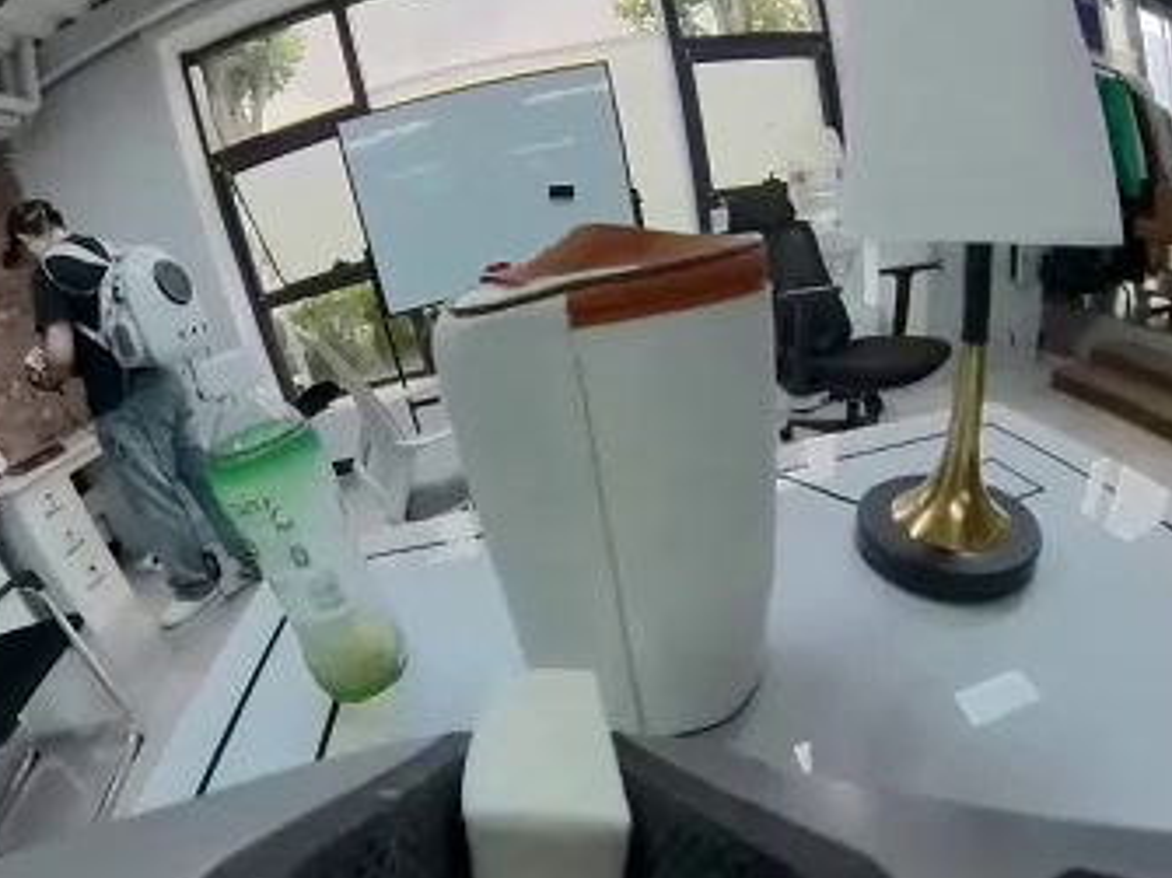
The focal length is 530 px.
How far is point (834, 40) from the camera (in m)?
2.192
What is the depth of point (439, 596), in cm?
40.8
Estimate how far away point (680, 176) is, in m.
2.654
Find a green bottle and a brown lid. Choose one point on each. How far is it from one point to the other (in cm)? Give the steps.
Green bottle: pixel (309, 557), depth ≈ 27.5 cm
Brown lid: pixel (669, 288), depth ≈ 16.0 cm
Difference across the image ≈ 19.2 cm
Depth difference = 27.5 - 16.0 = 11.5 cm
Total distance = √(difference across the image² + depth difference²) = √(19.2² + 11.5²) = 22.4 cm
